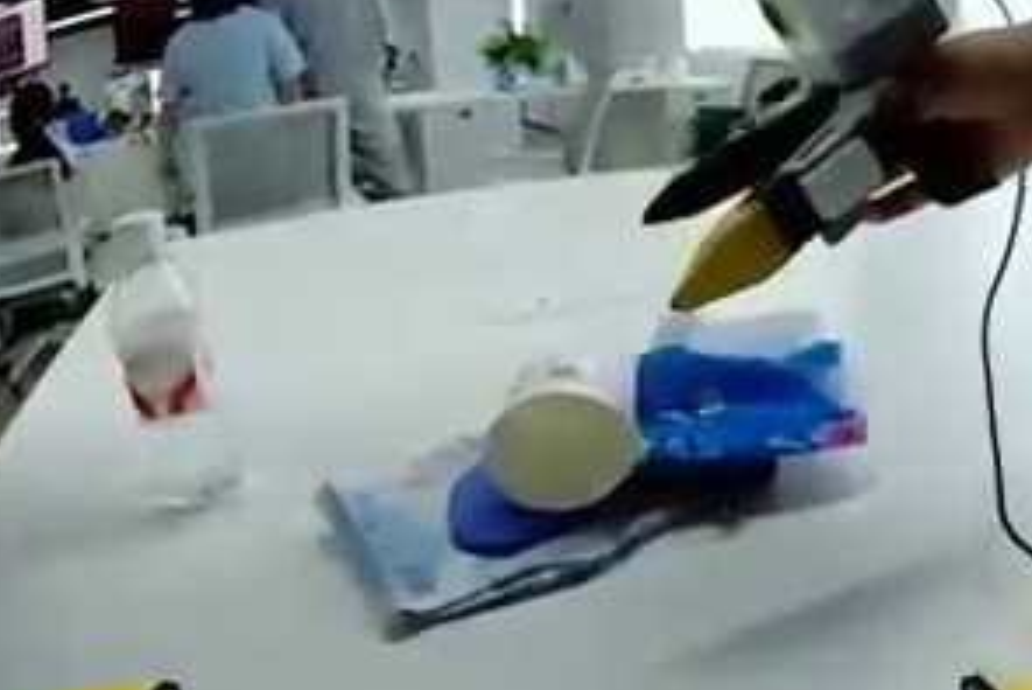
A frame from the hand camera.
From this photo, how wide is the paper cup?
Answer:
Something like 7.6 cm.
Tell me the distance from the viewpoint to the paper cup.
Answer:
About 37.3 cm.
